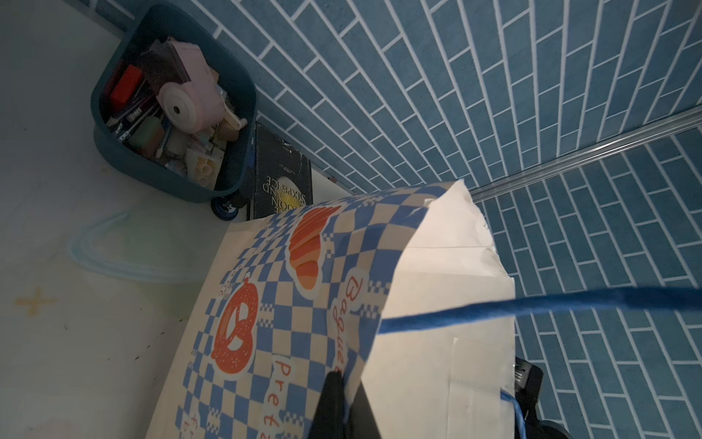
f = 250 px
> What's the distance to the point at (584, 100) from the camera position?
Roughly 51.8 cm.
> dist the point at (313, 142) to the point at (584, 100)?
They're about 58.6 cm apart.
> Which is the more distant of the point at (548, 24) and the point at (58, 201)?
the point at (548, 24)
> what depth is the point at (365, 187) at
Somewhere near 76.1 cm.
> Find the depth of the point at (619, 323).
That's 56.6 cm.
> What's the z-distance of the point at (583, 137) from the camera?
Somewhere near 61.5 cm.
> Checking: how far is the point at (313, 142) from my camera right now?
Roughly 58.1 cm.
